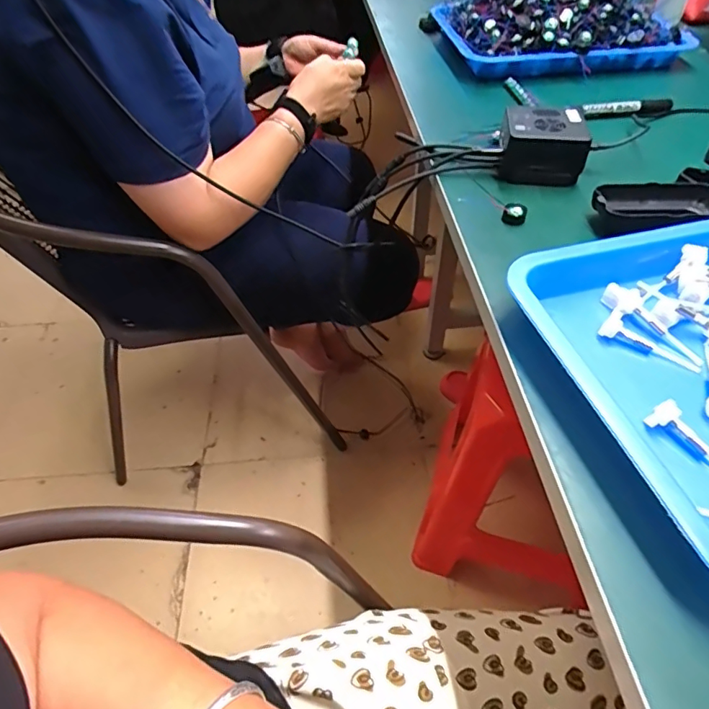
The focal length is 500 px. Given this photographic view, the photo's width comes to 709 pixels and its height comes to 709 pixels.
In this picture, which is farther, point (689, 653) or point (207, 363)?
point (207, 363)

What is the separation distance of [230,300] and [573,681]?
25.98 inches

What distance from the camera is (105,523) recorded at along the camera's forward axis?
384 mm

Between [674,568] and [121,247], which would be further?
[121,247]

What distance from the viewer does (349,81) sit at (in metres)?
0.738

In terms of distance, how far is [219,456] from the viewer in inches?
47.32

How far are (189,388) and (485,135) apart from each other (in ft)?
3.558

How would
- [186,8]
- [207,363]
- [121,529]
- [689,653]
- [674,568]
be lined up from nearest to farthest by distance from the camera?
[689,653] → [674,568] → [121,529] → [186,8] → [207,363]

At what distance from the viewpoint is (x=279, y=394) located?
1.275 meters

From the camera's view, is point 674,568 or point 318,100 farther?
point 318,100

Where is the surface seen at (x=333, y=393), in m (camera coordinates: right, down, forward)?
(-0.050, 0.093, 1.214)

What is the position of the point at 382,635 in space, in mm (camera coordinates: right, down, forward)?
(25, 249, 446)

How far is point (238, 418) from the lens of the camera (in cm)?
128.6

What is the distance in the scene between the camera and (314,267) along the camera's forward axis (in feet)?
2.561

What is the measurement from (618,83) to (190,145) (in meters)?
0.596

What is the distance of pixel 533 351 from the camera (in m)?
0.359

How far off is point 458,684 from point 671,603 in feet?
0.764

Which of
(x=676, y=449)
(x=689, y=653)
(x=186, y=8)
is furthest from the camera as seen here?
(x=186, y=8)

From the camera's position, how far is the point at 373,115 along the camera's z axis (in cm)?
178.9

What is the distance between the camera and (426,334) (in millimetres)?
1409

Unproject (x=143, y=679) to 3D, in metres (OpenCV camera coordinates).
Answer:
(-0.109, 0.168, 0.259)

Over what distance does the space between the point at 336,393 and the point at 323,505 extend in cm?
26.4

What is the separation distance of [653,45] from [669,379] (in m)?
0.606
